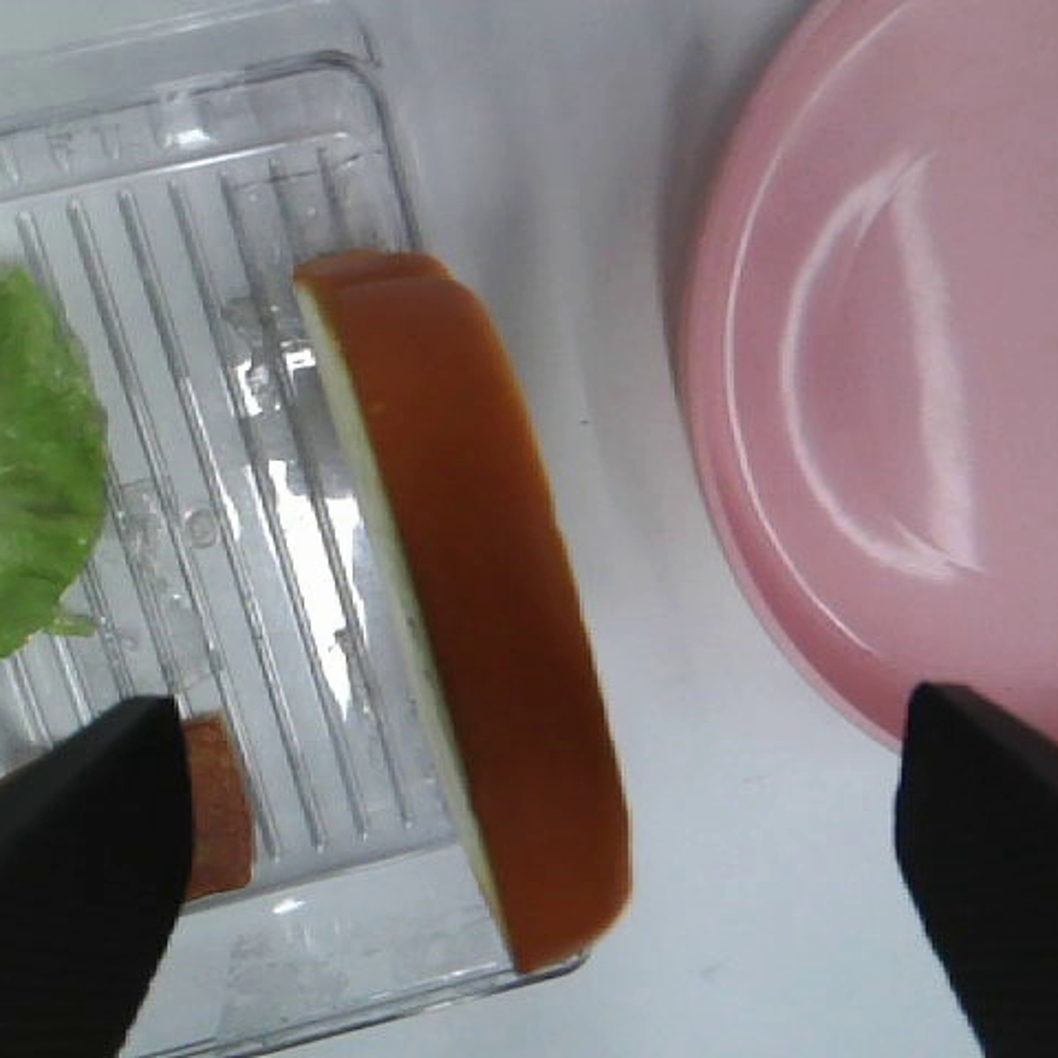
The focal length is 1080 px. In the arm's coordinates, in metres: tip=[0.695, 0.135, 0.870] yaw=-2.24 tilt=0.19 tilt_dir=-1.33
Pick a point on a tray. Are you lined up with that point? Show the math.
Tray: at (159, 166)
Going straight down, the gripper lands at: (538, 760)
Offset right in the picture ~ -0.066 m
Offset up in the picture ~ 0.070 m
Picture right, in the arm's axes = (cos(yaw), sin(yaw)) = (cos(-2.24), sin(-2.24)) = (-0.620, -0.784)
Picture up, in the arm's axes = (-sin(yaw), cos(yaw)) = (0.784, -0.620)
Move = offset right * picture right + offset up * picture up = -0.066 * (-0.620, -0.784) + 0.070 * (0.784, -0.620) = (0.096, 0.008) m
Target = tip + move = (0.695, 0.135) + (0.096, 0.008) = (0.791, 0.143) m
Length of the move = sqrt(0.096**2 + 0.008**2) = 0.096 m
Lined up (within 0.02 m)? 0.096 >= 0.02, so no
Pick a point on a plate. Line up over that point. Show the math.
Plate: at (968, 309)
Going straight down, the gripper lands at: (538, 760)
Offset right in the picture ~ 0.120 m
Offset up in the picture ~ 0.043 m
Picture right, in the arm's axes = (cos(yaw), sin(yaw)) = (cos(-2.24), sin(-2.24)) = (-0.620, -0.784)
Picture up, in the arm's axes = (-sin(yaw), cos(yaw)) = (0.784, -0.620)
Move = offset right * picture right + offset up * picture up = 0.120 * (-0.620, -0.784) + 0.043 * (0.784, -0.620) = (-0.041, -0.121) m
Target = tip + move = (0.695, 0.135) + (-0.041, -0.121) = (0.654, 0.014) m
Length of the move = sqrt((-0.041)**2 + (-0.121)**2) = 0.128 m
Lined up already (within 0.02 m)? 0.128 >= 0.02, so no
